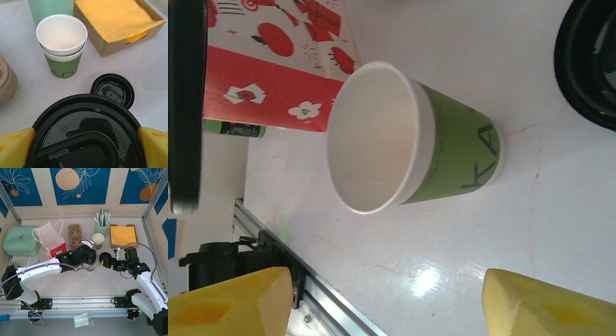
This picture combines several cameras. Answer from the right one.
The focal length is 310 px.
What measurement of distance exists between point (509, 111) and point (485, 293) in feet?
0.553

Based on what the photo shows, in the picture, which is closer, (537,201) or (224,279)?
(537,201)

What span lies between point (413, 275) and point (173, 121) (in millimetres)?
252

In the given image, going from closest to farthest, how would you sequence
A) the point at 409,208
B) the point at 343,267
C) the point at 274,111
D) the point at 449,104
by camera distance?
1. the point at 449,104
2. the point at 409,208
3. the point at 274,111
4. the point at 343,267

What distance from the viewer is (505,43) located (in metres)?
0.234

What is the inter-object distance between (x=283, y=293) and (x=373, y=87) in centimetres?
13.9

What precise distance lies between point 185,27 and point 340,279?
0.354 m

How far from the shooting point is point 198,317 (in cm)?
7.0

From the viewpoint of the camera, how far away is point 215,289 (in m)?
0.073

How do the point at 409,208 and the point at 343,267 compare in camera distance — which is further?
the point at 343,267

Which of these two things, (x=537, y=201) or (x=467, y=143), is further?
(x=537, y=201)

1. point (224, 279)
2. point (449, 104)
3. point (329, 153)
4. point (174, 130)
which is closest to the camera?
point (174, 130)

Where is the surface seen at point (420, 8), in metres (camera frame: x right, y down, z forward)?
(0.028, -0.157, 0.303)

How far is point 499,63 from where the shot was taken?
0.776 feet

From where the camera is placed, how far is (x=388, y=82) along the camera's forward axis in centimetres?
18.5

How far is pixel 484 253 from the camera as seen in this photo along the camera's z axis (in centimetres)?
23.8

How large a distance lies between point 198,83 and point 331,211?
1.103 ft

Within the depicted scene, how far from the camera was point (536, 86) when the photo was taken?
0.703ft

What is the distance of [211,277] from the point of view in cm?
42.5

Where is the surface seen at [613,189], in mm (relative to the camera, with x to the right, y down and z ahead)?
(128, 12, 178)

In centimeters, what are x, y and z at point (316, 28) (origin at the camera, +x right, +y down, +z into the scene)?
(-8.9, -16.4, 35.7)

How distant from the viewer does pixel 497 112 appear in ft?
0.774

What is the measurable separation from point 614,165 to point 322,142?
35.0cm
